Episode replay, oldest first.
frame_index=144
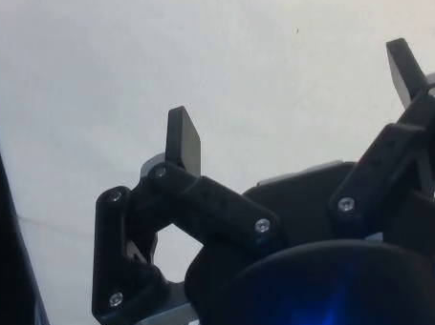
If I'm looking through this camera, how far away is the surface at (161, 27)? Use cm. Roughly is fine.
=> 53
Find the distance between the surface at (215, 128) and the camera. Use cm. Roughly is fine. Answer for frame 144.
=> 61
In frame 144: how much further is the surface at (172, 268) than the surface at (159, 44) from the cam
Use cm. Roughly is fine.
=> 24
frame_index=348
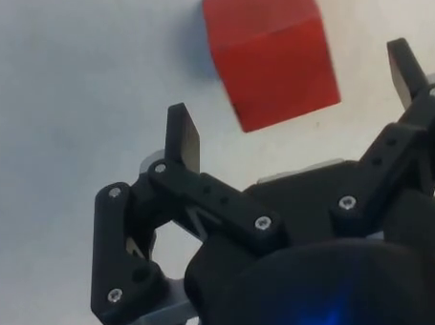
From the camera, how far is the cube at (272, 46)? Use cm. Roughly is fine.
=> 25
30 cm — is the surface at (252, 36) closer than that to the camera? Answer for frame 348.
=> yes
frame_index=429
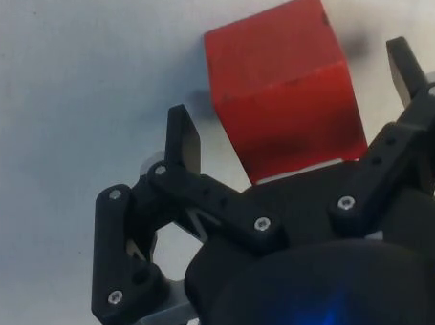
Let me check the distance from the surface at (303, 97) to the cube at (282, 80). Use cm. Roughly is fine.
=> 1
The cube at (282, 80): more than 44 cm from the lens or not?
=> no
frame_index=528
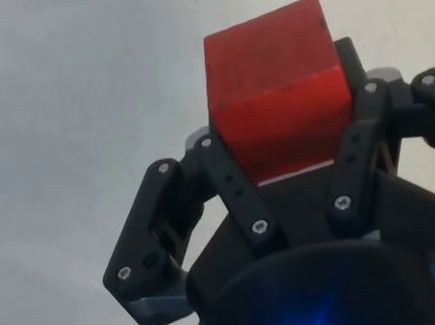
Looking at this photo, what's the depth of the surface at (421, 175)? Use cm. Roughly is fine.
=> 51
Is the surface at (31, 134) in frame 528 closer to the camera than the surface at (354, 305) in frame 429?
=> no
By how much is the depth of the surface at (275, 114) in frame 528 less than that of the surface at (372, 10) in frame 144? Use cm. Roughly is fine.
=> 34
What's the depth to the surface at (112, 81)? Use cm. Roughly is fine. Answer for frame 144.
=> 57
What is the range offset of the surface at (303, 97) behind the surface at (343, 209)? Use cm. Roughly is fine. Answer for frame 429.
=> 7
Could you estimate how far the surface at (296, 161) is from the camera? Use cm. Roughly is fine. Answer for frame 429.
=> 23
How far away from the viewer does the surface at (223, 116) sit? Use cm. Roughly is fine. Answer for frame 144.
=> 60
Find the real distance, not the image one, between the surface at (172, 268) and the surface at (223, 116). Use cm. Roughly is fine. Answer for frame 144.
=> 27
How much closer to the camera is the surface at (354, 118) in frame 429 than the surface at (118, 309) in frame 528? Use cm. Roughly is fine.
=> 39
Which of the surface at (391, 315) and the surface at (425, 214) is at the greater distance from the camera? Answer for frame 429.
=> surface at (425, 214)
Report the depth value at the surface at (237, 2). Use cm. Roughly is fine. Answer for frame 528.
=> 39
